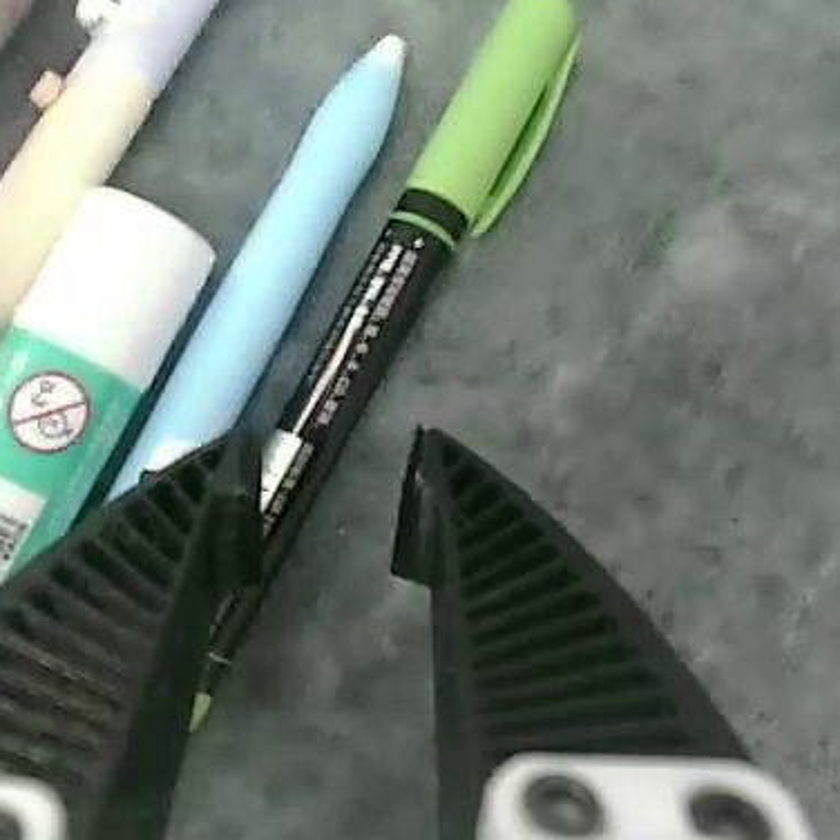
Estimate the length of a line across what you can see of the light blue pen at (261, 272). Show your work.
True size ≈ 1.1 cm
Endpoints: (235, 258), (301, 294)
Size in pixels = √((301 − 235)² + (294 − 258)²) = 75 px
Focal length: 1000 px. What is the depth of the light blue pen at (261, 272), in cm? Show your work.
Distance from the camera = focal length × true size / size in pixels = 1000 × 1.1 / 75 = 14.7 cm
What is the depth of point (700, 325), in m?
0.160
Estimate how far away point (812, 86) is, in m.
0.171
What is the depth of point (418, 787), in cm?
14.0
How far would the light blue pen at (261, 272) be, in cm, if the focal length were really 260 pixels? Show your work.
Distance from the camera = focal length × true size / size in pixels = 260 × 1.1 / 75 = 3.8 cm
